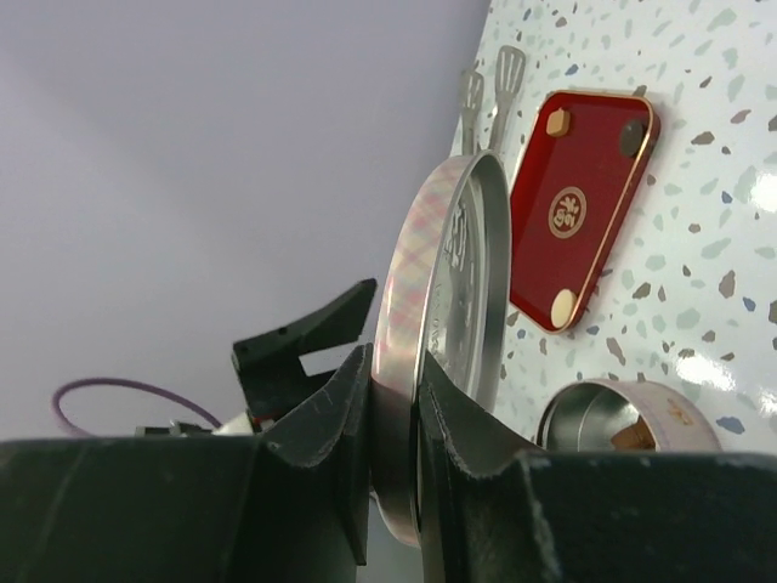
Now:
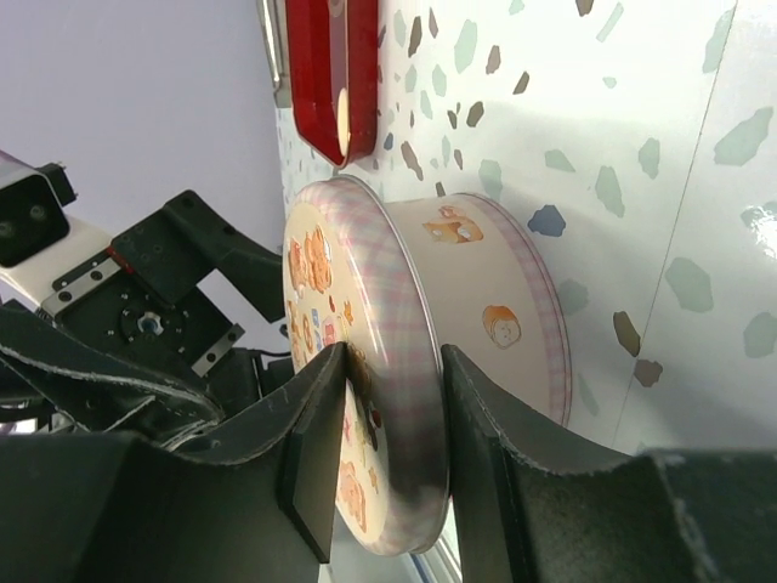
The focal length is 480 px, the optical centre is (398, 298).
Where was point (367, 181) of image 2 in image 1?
[556, 342]
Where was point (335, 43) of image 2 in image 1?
[543, 244]
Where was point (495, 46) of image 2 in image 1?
[712, 331]
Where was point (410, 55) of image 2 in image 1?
[634, 297]
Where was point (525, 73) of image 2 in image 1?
[731, 353]
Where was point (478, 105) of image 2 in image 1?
[691, 350]
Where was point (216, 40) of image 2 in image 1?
[397, 179]
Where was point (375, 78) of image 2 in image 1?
[592, 291]
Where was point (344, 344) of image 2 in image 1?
on the gripper
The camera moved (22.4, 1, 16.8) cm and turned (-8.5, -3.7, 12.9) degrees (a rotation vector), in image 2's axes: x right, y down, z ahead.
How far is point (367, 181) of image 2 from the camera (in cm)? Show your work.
In image 1: (556, 342)
Lens distortion: small
With the camera's turn undone = (556, 342) rotated by (8.5, 3.7, -12.9) degrees = (589, 230)
Shift in x = 589 - 367 = 222 px
Pixels from centre = 589 - 398 = 191 px
Depth = (focal length * move right - pixels from centre * move ahead) / shift = (480 * 22.4 - 191 * 16.8) / 222 = (10752 - 3208.8) / 222 = 7543.2 / 222 = 34.0 cm
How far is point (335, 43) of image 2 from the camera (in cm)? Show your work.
In image 1: (543, 244)
Lens distortion: small
With the camera's turn undone = (543, 244) rotated by (8.5, 3.7, -12.9) degrees = (558, 132)
Shift in x = 558 - 335 = 223 px
Pixels from centre = 558 - 398 = 160 px
Depth = (focal length * move right - pixels from centre * move ahead) / shift = (480 * 22.4 - 160 * 16.8) / 223 = (10752 - 2688) / 223 = 8064 / 223 = 36.2 cm
